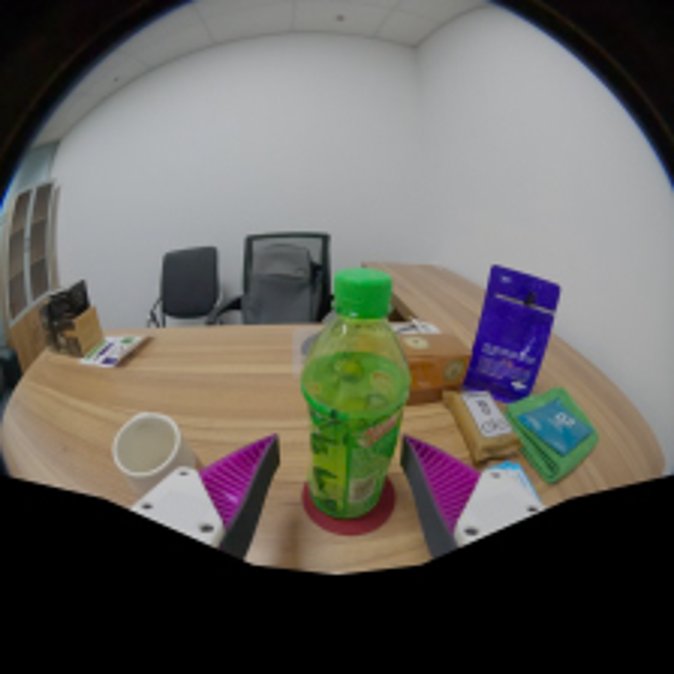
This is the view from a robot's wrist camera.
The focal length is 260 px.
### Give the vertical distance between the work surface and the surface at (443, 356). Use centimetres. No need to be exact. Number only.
7

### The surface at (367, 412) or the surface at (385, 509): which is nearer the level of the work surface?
surface at (385, 509)

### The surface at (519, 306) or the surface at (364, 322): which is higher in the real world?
surface at (364, 322)

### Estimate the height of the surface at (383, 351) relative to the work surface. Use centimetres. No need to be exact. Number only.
17

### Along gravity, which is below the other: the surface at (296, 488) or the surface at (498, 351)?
surface at (296, 488)

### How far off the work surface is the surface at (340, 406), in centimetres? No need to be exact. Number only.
14

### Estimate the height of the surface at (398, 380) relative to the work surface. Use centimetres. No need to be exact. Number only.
16

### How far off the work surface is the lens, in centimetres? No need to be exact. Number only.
23

